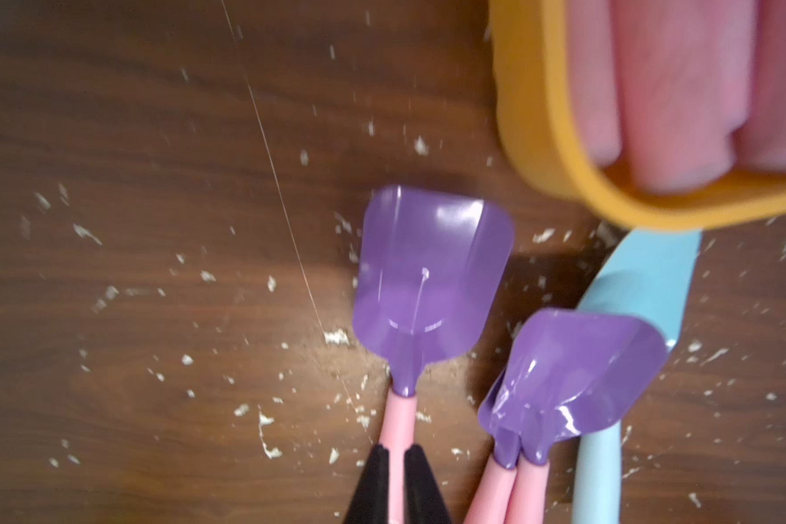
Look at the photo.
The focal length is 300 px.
Sideways move to line up with the purple shovel near (431, 276), please.
Answer:
Right by 0.8 in.
Distance the end effector must still advance to draw even with the purple shovel near (431, 276)?
Answer:
3.1 in.
In the wrist camera image, does the gripper need to move up or down to point straight at the purple shovel near (431, 276)?
Answer:
Up.
